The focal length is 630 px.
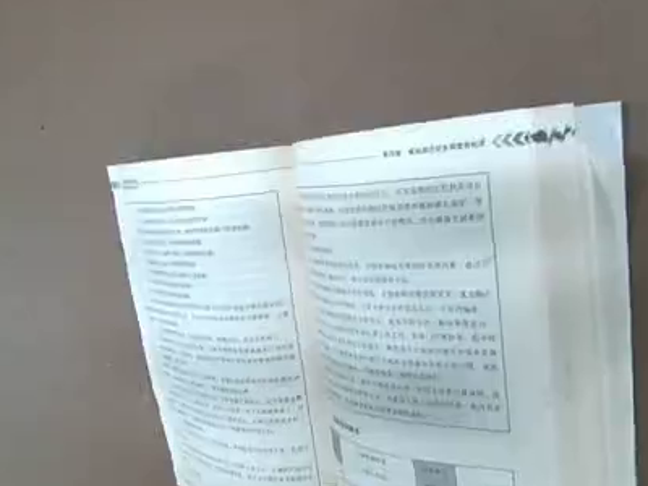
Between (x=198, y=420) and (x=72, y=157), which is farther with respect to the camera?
(x=72, y=157)

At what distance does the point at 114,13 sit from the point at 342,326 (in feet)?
0.854

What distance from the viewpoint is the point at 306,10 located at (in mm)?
346

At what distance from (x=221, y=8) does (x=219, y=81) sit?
0.040 meters

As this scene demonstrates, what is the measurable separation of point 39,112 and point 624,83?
417 millimetres

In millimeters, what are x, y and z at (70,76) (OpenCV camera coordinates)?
(-178, -116, 470)

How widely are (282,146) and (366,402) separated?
14.6cm

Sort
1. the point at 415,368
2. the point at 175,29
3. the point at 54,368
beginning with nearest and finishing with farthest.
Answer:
the point at 415,368
the point at 175,29
the point at 54,368

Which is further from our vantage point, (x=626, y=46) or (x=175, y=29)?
(x=175, y=29)

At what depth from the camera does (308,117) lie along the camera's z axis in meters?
0.359

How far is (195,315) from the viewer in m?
0.387

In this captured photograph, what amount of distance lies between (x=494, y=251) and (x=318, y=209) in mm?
97

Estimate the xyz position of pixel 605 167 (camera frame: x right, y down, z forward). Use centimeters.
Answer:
(12.2, -3.3, 26.6)

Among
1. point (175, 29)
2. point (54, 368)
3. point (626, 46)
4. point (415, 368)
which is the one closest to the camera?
point (626, 46)

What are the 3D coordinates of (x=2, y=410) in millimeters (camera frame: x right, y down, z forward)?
(-319, 168, 636)

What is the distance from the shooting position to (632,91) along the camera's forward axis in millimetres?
260

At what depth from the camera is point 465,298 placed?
0.286 meters

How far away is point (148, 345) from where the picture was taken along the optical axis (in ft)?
1.451

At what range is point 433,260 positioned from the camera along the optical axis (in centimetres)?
29.2

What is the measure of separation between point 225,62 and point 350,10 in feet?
0.296

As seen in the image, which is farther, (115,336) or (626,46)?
(115,336)

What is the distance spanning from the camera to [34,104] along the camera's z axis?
0.500 m

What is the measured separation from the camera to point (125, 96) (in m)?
0.440
